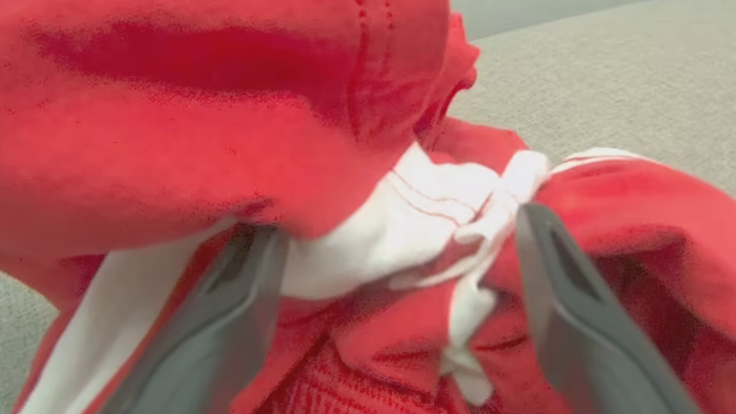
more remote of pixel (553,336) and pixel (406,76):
pixel (406,76)
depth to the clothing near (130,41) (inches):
3.4
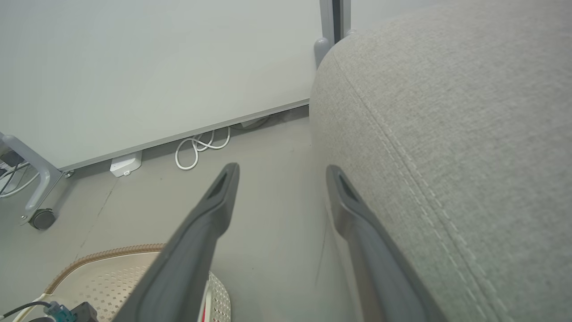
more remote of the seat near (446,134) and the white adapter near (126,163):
white adapter
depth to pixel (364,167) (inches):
6.6
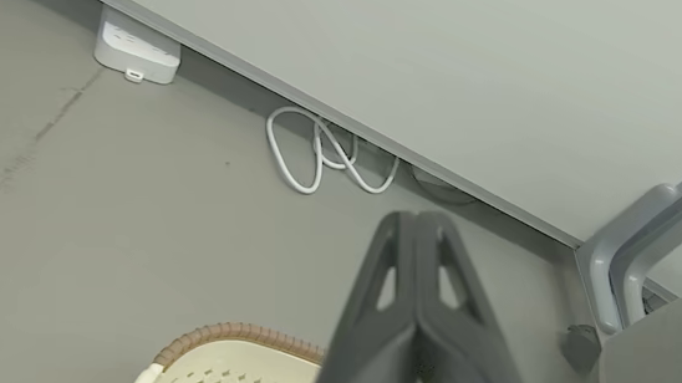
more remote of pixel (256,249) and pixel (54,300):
pixel (256,249)
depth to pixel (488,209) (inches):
39.4
